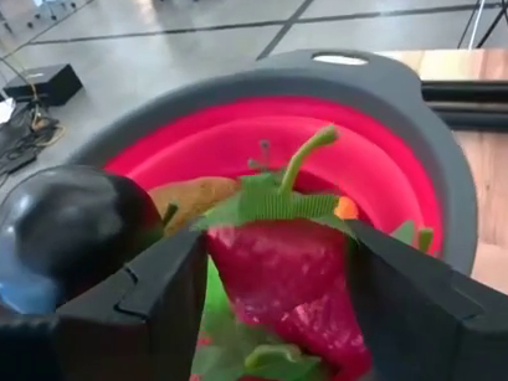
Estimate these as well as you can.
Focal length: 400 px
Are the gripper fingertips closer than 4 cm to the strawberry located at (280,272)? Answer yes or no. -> yes
